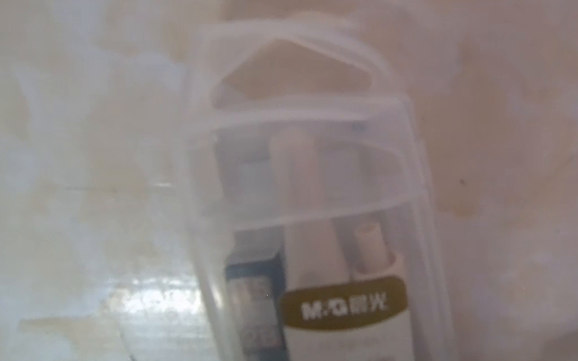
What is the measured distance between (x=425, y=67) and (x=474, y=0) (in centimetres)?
1.4

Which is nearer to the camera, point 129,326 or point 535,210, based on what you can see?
point 535,210

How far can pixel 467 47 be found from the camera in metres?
0.068

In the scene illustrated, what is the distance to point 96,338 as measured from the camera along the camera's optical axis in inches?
3.89

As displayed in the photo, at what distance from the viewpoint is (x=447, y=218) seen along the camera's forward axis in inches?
3.01

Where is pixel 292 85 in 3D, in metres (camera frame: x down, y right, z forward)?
(-0.017, 0.001, 0.076)

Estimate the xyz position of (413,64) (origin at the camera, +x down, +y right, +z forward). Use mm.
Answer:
(-21, 24, 71)

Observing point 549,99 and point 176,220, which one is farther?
point 176,220

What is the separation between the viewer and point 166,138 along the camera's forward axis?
0.273 feet

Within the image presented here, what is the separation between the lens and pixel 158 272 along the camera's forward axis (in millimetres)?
92

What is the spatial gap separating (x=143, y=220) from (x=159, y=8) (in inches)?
1.55

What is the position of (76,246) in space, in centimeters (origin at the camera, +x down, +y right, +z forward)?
(1.4, -4.4, 9.3)

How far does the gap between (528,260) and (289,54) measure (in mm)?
65

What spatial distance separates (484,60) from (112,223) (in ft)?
0.270

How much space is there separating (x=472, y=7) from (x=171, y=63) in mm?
57

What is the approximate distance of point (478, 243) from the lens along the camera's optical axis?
0.077 metres

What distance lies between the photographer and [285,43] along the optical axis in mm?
74

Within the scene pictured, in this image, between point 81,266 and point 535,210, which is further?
point 81,266

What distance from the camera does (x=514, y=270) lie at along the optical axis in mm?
76

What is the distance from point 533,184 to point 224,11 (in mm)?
68

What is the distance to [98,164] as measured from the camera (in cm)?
8.7
